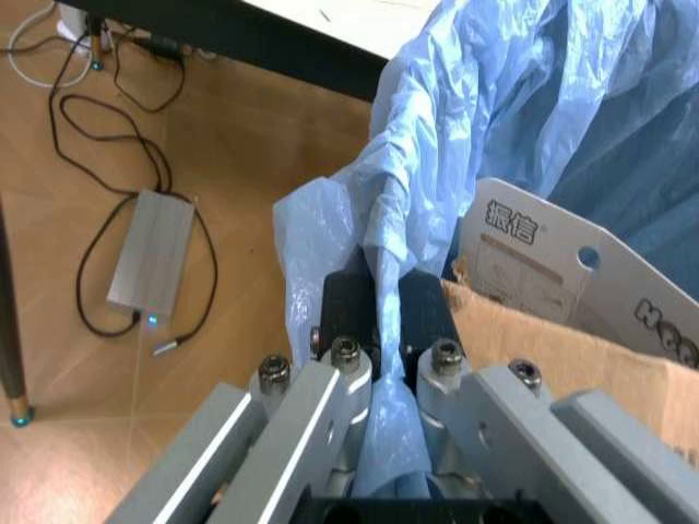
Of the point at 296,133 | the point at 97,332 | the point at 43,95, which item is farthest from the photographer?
the point at 296,133

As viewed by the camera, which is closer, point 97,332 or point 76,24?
point 97,332

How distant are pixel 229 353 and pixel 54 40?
85.4cm

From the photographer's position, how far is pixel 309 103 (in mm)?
1378

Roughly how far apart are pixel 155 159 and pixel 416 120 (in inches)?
41.75

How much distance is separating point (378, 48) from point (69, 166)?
3.193 ft

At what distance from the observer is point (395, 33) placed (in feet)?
0.84

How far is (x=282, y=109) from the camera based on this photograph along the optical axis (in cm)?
130.0

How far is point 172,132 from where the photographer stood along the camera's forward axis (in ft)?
3.47

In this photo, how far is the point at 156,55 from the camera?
114.4 cm

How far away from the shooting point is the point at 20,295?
74.2 cm

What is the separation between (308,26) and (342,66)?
1.55 inches

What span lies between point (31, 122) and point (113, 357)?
0.52 m

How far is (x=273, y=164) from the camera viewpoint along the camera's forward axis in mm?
1184

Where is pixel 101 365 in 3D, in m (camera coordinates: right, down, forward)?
(-0.536, 0.165, 0.759)

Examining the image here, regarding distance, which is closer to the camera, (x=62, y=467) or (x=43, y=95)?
(x=62, y=467)

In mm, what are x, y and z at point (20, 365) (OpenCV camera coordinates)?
(-520, 121, 555)

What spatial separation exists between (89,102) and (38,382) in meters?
0.60

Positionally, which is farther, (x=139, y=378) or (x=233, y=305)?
(x=233, y=305)

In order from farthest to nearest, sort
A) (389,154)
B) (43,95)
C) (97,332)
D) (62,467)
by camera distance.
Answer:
(43,95)
(97,332)
(62,467)
(389,154)

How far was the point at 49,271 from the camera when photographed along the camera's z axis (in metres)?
0.78

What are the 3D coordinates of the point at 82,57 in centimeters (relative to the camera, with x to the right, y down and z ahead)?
(-77.5, -45.3, 102.0)

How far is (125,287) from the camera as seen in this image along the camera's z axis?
2.620 ft
